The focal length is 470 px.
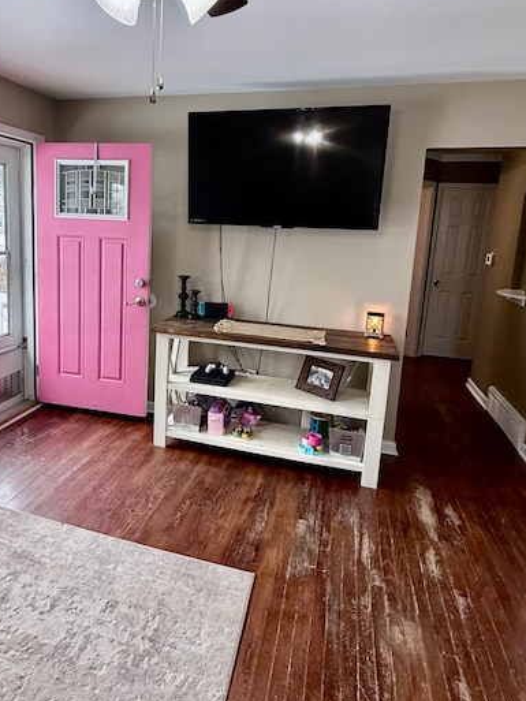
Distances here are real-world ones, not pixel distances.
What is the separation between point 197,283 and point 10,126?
1.70 meters

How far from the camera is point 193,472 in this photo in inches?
115

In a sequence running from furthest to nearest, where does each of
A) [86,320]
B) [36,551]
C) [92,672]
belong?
1. [86,320]
2. [36,551]
3. [92,672]

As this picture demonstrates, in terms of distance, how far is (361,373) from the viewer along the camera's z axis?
3348mm

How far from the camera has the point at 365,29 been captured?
2.06 meters

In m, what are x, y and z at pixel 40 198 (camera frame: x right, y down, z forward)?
(-1.66, -1.13, 3.17)

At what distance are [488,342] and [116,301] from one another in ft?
10.9

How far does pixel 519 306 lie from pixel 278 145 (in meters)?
2.27

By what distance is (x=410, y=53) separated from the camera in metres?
2.38

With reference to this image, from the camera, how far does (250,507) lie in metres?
2.64

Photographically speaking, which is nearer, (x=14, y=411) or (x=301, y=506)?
(x=301, y=506)

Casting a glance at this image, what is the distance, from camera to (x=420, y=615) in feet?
6.81

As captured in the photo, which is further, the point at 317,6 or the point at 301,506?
the point at 301,506

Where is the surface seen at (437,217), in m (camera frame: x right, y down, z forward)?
(1.95, -1.56, 5.59)

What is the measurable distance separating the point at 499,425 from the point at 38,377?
12.0 ft

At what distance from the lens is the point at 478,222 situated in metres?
5.53

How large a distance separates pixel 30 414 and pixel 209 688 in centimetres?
247

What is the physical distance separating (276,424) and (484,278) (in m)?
3.30

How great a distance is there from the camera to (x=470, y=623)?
2.07m

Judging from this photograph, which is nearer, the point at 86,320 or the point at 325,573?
the point at 325,573

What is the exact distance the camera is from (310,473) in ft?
10.1

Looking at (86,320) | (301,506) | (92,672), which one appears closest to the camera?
(92,672)

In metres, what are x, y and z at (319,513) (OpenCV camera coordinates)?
(0.27, 0.85, 2.67)
